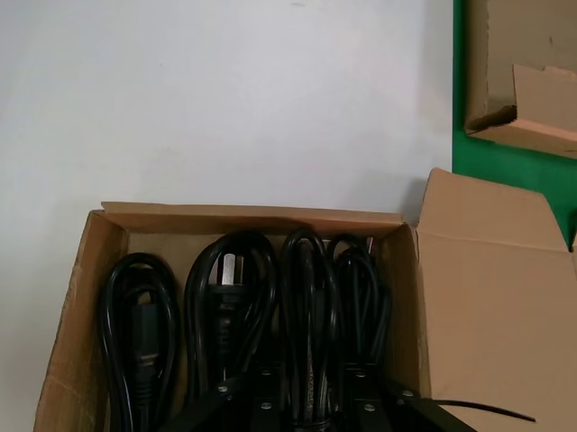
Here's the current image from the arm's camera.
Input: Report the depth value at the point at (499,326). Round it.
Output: 10 in.
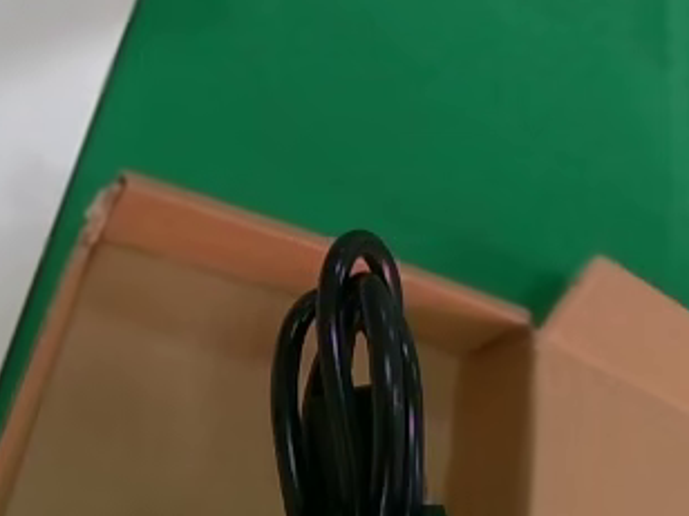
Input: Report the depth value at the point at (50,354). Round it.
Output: 12 in.
